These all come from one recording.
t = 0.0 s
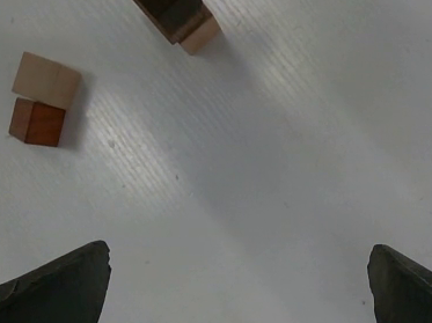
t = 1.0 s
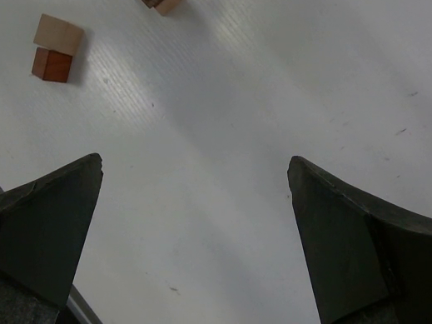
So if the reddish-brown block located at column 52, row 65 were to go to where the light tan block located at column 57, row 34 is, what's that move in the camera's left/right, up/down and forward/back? right by 0.4 cm, then up by 3.0 cm, then forward by 0.2 cm
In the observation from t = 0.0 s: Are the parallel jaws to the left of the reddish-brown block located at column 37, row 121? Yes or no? no
